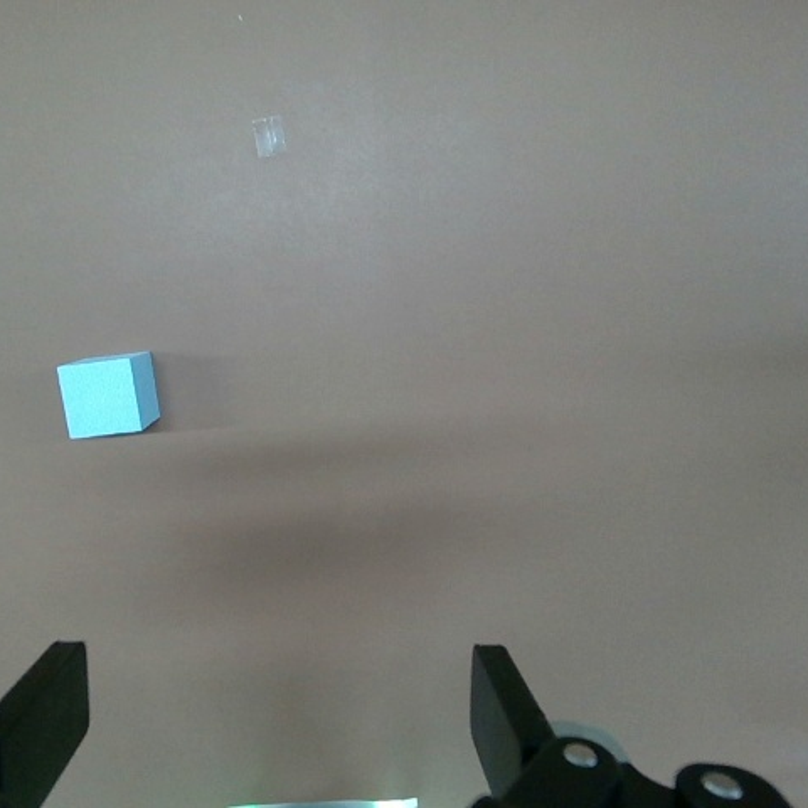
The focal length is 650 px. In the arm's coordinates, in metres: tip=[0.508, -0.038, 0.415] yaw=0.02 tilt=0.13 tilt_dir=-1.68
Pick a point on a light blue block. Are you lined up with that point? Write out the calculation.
Light blue block: at (106, 391)
Going straight down, the gripper lands at: (319, 380)
Error right in the image ≈ -0.167 m
Error up in the image ≈ 0.004 m
Image right, in the arm's axes = (cos(yaw), sin(yaw)) = (cos(0.02), sin(0.02)) = (1.000, 0.020)
Image up, in the arm's axes = (-sin(yaw), cos(yaw)) = (-0.020, 1.000)
Move = error right × image right + error up × image up = -0.167 × (1.000, 0.020) + 0.004 × (-0.020, 1.000) = (-0.167, 0.001) m
Goal = tip + move = (0.508, -0.038) + (-0.167, 0.001) = (0.341, -0.037) m
Length of the move = √((-0.167)² + 0.001²) = 0.167 m
Lined up (within 0.02 m)? 0.167 ≥ 0.02, so no
